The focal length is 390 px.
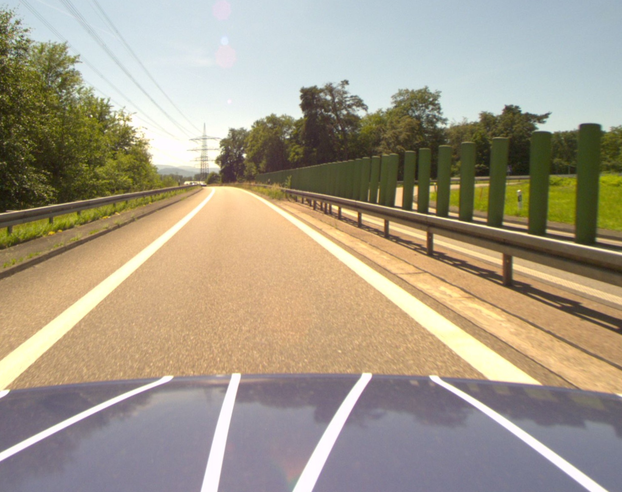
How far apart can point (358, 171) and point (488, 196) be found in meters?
6.12

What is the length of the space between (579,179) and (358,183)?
24.0 ft

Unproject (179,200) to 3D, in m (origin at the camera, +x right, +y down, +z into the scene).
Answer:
(-9.21, -3.08, 25.69)

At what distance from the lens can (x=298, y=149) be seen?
61655 mm

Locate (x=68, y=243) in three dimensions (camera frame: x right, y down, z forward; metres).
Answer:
(-5.89, 0.01, 8.64)

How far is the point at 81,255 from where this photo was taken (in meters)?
8.13

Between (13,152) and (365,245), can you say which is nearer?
(365,245)

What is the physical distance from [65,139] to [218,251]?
59.7 ft

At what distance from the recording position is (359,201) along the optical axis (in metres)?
11.6

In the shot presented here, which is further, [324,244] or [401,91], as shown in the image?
[401,91]

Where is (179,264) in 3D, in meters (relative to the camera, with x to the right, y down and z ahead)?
(-2.56, 0.36, 7.30)

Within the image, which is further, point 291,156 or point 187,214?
point 291,156

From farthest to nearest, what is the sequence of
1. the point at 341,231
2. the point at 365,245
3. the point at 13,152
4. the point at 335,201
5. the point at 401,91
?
1. the point at 401,91
2. the point at 13,152
3. the point at 335,201
4. the point at 341,231
5. the point at 365,245

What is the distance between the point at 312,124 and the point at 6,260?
56.2 meters

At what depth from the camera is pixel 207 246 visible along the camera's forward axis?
355 inches

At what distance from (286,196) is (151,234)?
14.3 metres

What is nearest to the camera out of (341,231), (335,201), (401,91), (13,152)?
(341,231)

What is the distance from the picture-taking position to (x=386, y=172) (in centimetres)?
943

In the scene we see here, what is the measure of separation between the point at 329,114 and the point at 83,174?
50.9 metres

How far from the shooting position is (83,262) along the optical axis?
7.41 m

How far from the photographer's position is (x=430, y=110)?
7120cm

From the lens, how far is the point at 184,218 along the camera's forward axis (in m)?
15.1

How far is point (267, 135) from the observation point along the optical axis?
69380 mm
